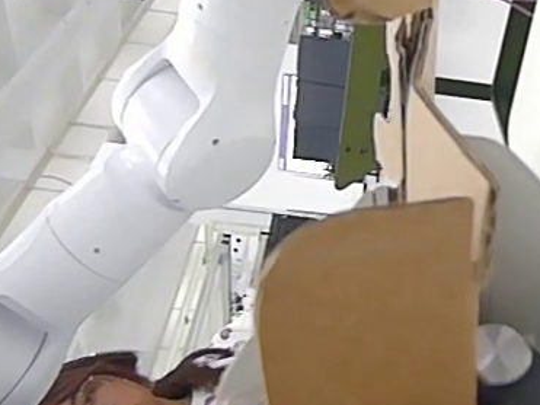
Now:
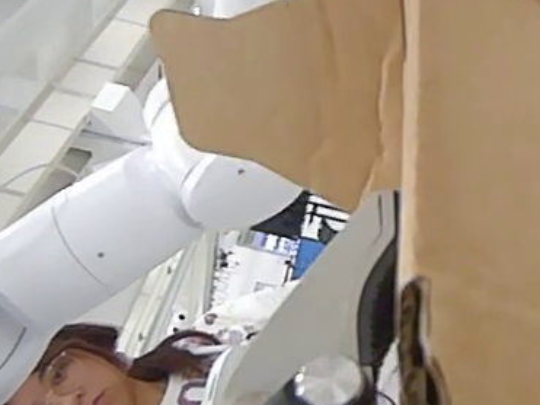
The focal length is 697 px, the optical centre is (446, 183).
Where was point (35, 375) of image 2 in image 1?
[64, 393]
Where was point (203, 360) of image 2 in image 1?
[219, 372]
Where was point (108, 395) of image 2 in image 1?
out of view
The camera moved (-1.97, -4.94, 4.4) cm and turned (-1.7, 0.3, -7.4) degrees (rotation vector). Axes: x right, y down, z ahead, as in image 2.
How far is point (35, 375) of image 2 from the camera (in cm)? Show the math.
In image 1: (64, 393)
Lens distortion: too large to triangulate
Depth ~ 89.8 cm
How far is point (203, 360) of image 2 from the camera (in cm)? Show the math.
In image 1: (219, 372)
Lens distortion: small
With the camera's turn undone = (219, 372) rotated by (1.7, -0.3, 7.4) degrees = (196, 320)
Parallax in y = 320 - 360 = -40 px
Pixels from centre = 320 - 183 = 137 px
Depth = (focal length * move down - pixels from centre * move ahead) / parallax = (697 * (-4.94) - 137 * 4.4) / (-40) = (-3443.18 - 602.8) / (-40) = -4045.98 / (-40) = 101.1 cm
